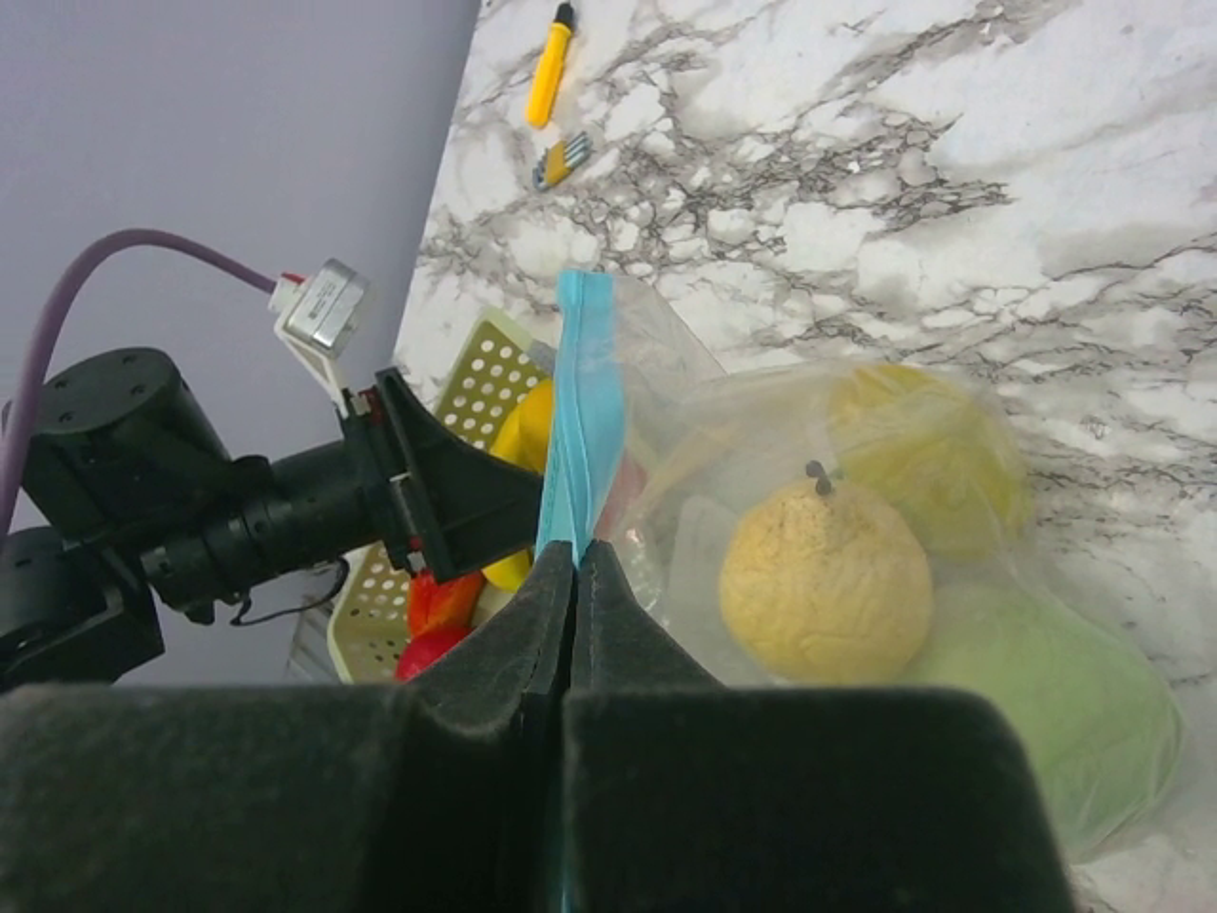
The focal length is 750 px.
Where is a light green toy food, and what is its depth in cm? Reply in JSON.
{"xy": [1088, 704], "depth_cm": 23.9}
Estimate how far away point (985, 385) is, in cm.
34.6
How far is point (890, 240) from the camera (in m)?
0.391
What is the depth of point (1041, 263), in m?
0.338
